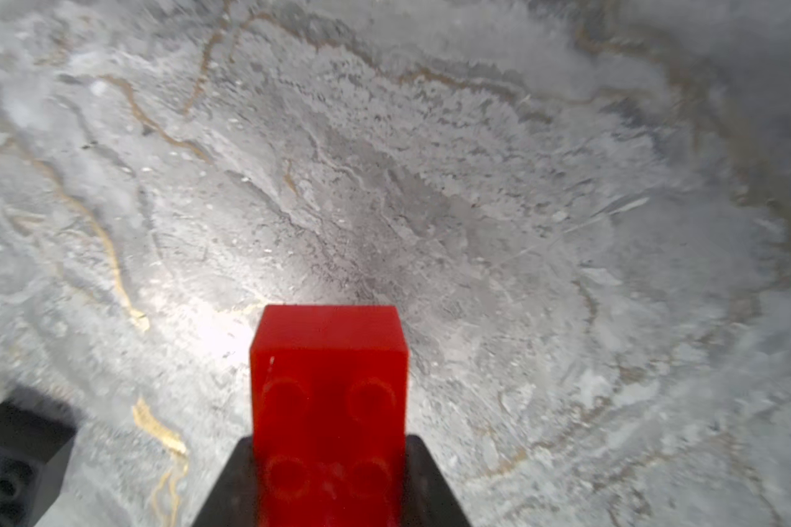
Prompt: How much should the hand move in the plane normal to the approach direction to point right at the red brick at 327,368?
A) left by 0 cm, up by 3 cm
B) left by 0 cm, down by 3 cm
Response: A) left by 0 cm, up by 3 cm

